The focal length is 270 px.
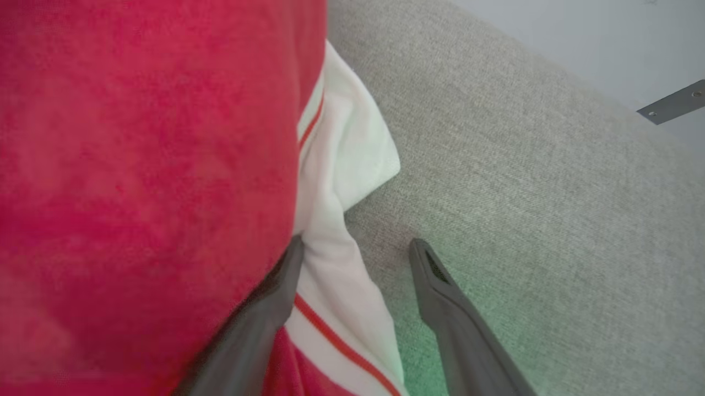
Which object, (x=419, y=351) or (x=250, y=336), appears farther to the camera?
(x=419, y=351)

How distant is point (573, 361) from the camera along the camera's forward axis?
126 mm

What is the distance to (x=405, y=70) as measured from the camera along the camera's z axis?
0.145 m

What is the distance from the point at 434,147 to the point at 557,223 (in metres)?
0.077

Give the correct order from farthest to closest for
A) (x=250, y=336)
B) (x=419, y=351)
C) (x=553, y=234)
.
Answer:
(x=553, y=234) → (x=419, y=351) → (x=250, y=336)

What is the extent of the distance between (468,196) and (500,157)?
0.100 ft

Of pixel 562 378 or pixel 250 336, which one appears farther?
pixel 562 378

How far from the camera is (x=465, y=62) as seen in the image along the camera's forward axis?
0.152 metres

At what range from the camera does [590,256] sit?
0.458 feet

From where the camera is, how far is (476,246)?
13.0 cm

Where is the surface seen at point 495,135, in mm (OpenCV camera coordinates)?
(78, -33, 146)

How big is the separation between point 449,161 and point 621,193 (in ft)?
0.359

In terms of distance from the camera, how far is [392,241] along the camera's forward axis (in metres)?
0.115

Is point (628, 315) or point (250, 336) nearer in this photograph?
point (250, 336)

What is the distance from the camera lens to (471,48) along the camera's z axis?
0.508ft

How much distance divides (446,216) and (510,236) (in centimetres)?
3.5

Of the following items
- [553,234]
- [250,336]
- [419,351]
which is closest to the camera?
[250,336]

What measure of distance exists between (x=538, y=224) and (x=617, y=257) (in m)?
0.052

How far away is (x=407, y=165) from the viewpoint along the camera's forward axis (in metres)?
0.133

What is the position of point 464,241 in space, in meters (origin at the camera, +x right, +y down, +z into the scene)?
(0.054, 0.021, 0.130)

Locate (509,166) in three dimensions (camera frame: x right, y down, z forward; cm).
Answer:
(8.4, -1.6, 14.3)

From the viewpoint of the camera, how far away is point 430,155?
0.449 ft

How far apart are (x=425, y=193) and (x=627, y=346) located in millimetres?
135
